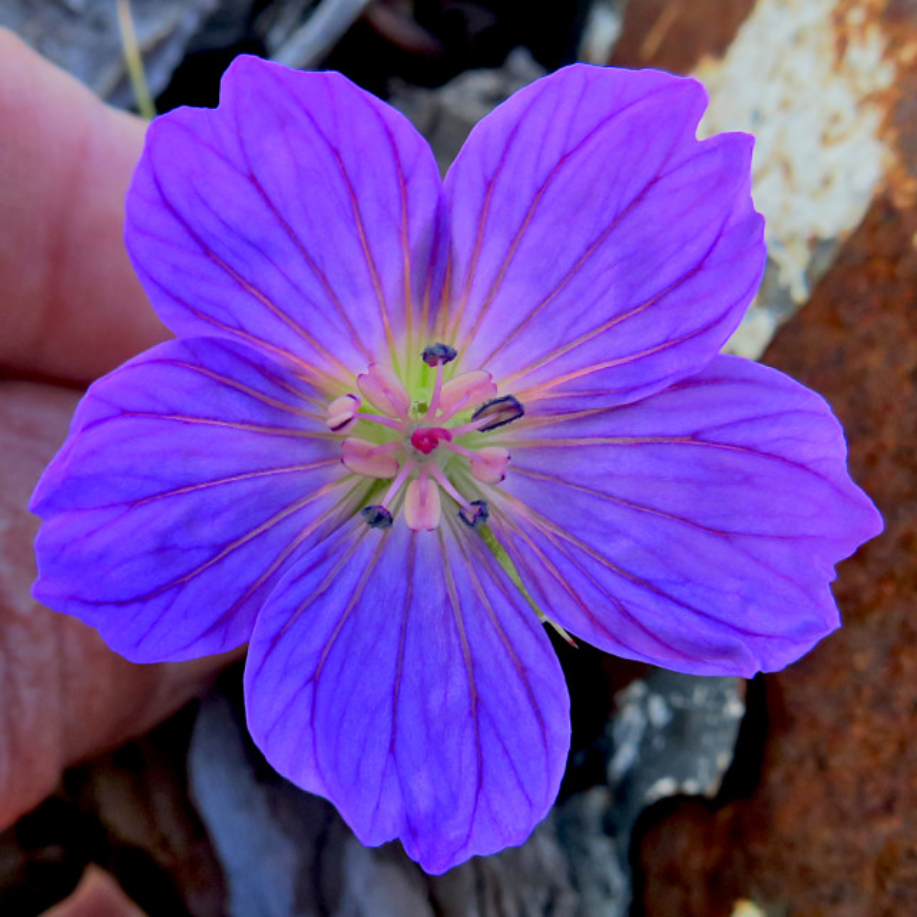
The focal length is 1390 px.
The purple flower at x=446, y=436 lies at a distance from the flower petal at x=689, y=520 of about 1 cm.
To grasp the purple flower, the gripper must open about 3 cm.
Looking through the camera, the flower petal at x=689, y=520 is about 6 cm away.
